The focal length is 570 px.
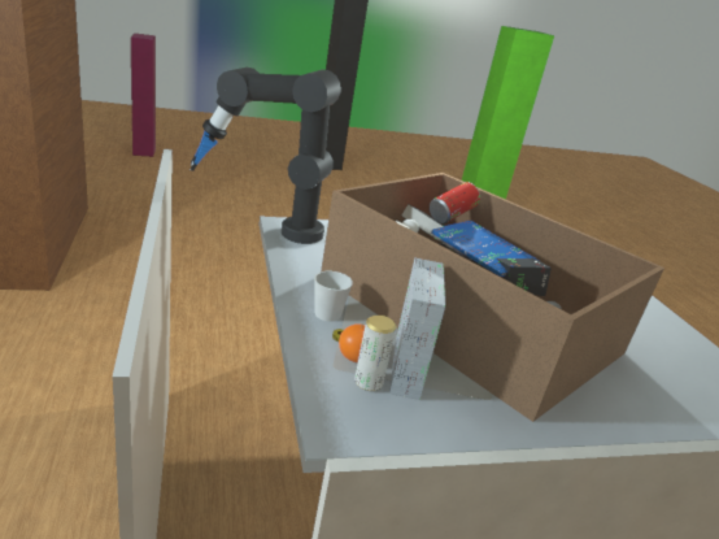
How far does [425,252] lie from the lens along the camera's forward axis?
112.9 cm

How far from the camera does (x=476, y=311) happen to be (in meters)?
1.068

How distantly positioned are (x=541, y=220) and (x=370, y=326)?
60.5 cm

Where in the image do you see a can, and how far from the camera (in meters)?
[454, 203], 1.380 meters

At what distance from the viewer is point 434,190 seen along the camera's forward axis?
1544 mm

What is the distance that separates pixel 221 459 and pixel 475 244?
3.312 feet

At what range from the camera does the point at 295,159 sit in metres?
1.436

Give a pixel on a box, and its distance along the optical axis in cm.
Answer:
(418, 329), 96.6 cm

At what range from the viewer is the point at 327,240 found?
1338mm

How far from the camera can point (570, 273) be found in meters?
1.340

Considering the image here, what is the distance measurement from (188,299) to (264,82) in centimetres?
127.6

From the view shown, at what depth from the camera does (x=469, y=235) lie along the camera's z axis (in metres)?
1.328

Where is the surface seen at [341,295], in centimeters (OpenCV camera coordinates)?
(-3.6, 5.4, 117.9)

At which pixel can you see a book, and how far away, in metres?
[479, 244], 1.296 metres

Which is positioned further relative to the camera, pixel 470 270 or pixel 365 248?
pixel 365 248

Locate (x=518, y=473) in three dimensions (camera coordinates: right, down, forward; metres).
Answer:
(0.206, 0.264, 0.745)

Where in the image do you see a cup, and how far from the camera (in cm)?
(330,298), 117.6 cm

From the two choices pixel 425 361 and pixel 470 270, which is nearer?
pixel 425 361

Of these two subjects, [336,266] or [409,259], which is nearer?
[409,259]

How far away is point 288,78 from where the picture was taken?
140.1 centimetres

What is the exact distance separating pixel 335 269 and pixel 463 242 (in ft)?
0.993
